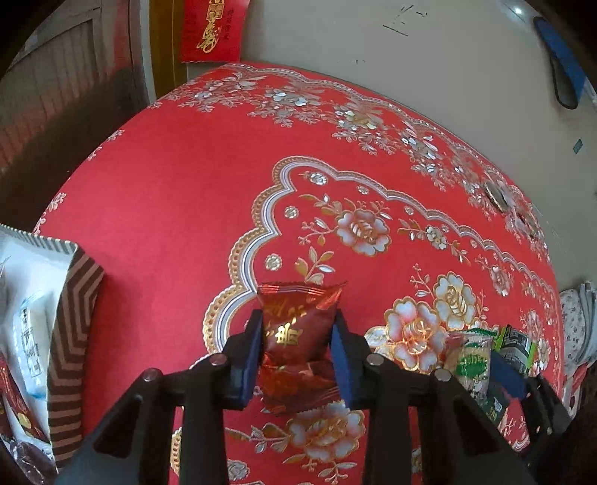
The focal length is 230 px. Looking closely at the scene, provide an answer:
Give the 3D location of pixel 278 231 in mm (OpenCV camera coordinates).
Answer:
(-12, -17, 159)

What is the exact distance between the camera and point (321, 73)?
1.161 feet

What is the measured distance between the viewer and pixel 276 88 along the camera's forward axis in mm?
277

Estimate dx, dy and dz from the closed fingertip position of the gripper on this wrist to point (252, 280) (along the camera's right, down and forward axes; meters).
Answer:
(-0.026, -0.020, 0.009)

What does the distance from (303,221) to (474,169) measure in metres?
0.38

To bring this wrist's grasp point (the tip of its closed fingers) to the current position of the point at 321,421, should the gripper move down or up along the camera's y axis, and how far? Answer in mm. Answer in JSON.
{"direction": "down", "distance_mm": 61}

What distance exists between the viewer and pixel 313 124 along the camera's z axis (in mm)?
237

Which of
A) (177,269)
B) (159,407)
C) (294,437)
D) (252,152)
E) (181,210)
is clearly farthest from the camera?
(252,152)

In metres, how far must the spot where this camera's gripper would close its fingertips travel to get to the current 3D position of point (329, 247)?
0.06

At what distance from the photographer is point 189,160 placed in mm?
178

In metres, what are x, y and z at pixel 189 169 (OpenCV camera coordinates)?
(-0.091, -0.075, 0.173)

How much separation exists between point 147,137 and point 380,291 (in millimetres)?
272

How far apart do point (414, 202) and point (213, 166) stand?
0.20 metres

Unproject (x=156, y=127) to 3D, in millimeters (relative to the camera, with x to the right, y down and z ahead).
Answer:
(-158, -147, 196)

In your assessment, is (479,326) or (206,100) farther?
(206,100)

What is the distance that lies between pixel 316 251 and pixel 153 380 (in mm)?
126

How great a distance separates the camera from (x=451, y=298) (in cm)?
16.3

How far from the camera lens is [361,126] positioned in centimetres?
25.9

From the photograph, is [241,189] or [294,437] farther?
[241,189]

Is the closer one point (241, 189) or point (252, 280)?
point (252, 280)

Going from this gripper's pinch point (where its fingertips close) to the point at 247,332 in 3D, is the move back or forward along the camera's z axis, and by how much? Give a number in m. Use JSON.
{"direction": "back", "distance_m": 0.037}

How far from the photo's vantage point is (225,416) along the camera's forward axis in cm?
10.0

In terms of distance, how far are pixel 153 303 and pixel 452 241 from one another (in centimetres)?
26.5

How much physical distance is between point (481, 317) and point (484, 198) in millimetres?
215

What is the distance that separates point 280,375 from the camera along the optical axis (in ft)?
0.29

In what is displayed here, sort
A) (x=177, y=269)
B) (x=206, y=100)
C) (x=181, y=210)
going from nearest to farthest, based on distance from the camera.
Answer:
(x=177, y=269), (x=181, y=210), (x=206, y=100)

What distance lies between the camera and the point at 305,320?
9.8cm
